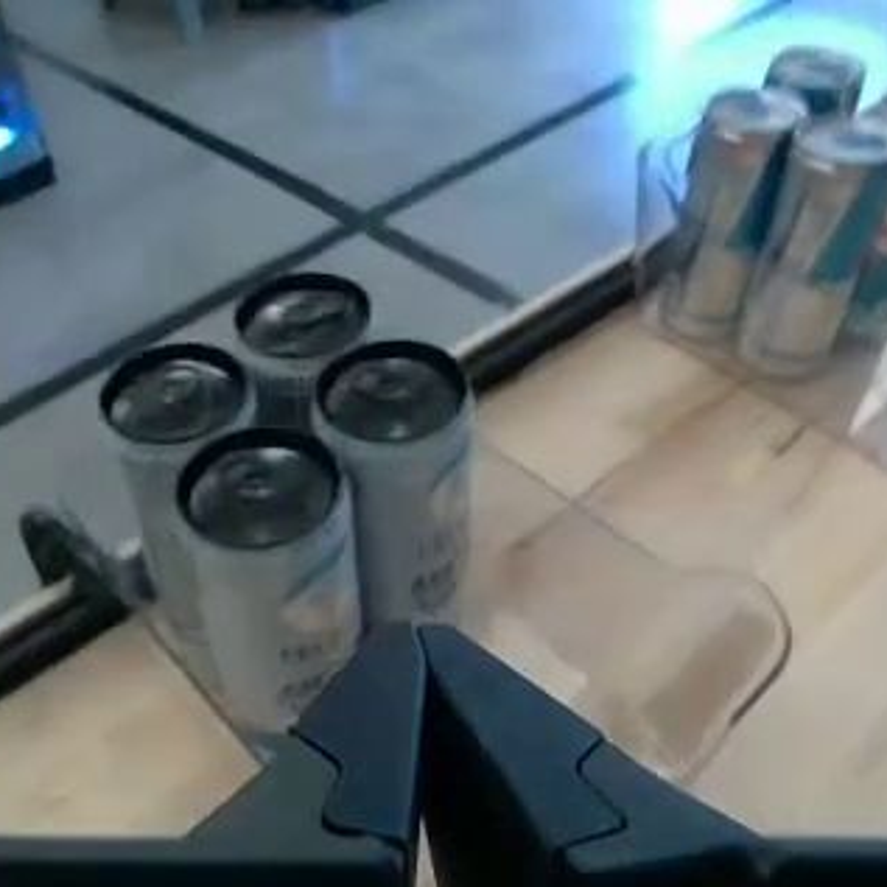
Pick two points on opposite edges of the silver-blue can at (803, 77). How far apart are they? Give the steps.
Physical size ≈ 4.9 cm
Opposite edges: (770, 69), (860, 92)
Size in pixels = √((860 - 770)² + (92 - 69)²) = 93 px
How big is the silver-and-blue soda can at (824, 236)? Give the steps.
Physical size ≈ 14.0 cm
Opposite edges: (783, 376), (859, 118)
Size in pixels = √((859 - 783)² + (376 - 118)²) = 269 px
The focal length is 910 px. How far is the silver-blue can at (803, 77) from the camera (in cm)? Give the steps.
Distance from the camera = focal length · physical size / size in pixels = 910 · 4.9 / 93 = 47.9 cm
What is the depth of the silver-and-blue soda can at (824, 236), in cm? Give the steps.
Distance from the camera = focal length · physical size / size in pixels = 910 · 14.0 / 269 = 47.4 cm
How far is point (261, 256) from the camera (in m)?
2.217
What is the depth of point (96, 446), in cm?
180.4
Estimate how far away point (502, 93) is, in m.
2.685
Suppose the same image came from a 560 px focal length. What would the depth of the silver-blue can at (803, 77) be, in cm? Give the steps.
Distance from the camera = focal length · physical size / size in pixels = 560 · 4.9 / 93 = 29.5 cm
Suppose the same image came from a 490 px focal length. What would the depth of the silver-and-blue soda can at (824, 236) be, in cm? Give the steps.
Distance from the camera = focal length · physical size / size in pixels = 490 · 14.0 / 269 = 25.5 cm
